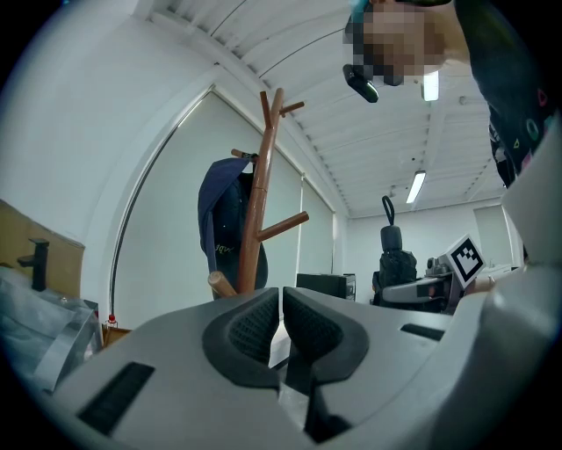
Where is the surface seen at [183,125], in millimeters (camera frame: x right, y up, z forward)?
(-815, 824, 803)

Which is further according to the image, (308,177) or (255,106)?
(308,177)

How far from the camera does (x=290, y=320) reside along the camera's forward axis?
91 mm

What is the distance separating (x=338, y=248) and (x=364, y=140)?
2.726 metres

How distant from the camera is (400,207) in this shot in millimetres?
3354

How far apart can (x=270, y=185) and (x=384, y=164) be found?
2472 millimetres

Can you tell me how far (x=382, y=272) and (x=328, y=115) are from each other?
2.239 meters

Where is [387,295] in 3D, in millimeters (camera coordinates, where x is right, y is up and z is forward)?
(167, -113, 160)

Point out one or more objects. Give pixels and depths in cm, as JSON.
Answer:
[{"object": "dark blue jacket", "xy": [219, 227], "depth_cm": 21.5}, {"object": "umbrella", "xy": [394, 255], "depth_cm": 19.3}, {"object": "wooden coat stand", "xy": [257, 230], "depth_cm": 23.1}]

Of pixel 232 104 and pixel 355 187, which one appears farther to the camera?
pixel 355 187

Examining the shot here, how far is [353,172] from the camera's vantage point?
267.7 centimetres

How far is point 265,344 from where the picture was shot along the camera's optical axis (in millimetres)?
80

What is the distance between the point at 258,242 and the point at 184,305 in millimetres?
961

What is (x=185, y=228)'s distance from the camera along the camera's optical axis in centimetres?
81.3

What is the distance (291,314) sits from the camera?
0.298ft

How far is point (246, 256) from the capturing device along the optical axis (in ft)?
0.697

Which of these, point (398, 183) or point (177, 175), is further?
point (398, 183)

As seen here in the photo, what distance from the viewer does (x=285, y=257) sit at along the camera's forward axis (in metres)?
1.731
